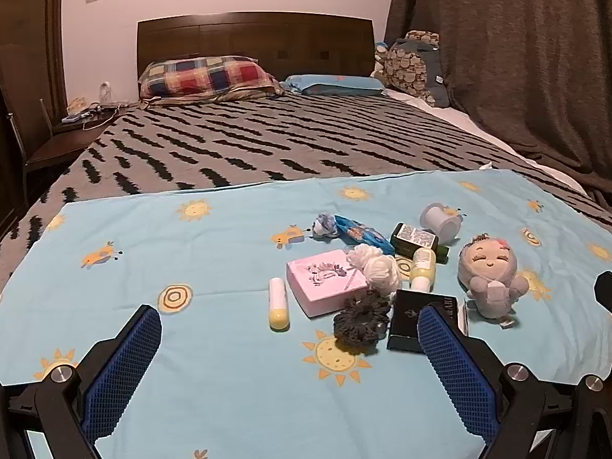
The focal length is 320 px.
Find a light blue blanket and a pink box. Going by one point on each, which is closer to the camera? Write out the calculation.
Light blue blanket: at (329, 453), depth ≈ 19.5 cm
Pink box: at (323, 280), depth ≈ 34.1 cm
Comparison: 19.5 < 34.1
Closer: light blue blanket
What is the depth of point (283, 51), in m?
1.722
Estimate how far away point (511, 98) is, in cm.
103.9
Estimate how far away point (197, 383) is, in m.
0.247
